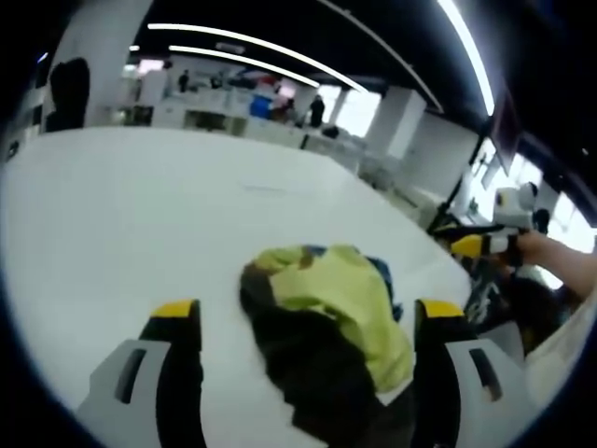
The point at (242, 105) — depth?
206.0 centimeters
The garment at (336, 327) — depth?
20.7 centimeters
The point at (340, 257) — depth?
33.2 centimeters
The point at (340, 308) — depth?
21.2 centimeters
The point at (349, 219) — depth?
59.5 centimeters
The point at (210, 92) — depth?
171.7 centimeters
